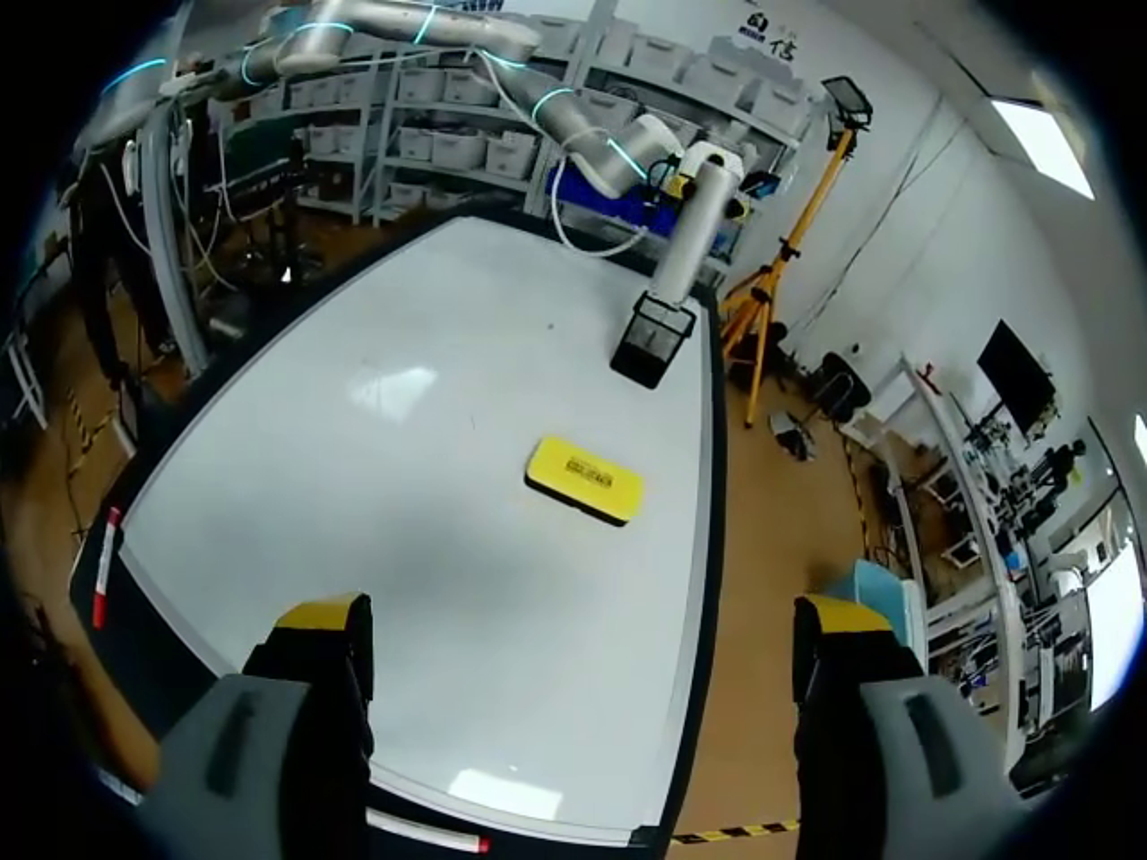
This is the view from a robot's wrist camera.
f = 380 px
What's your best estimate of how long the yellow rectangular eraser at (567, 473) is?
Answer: About 10.8 centimeters.
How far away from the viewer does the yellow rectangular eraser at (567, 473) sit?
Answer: Approximately 35.0 centimeters.
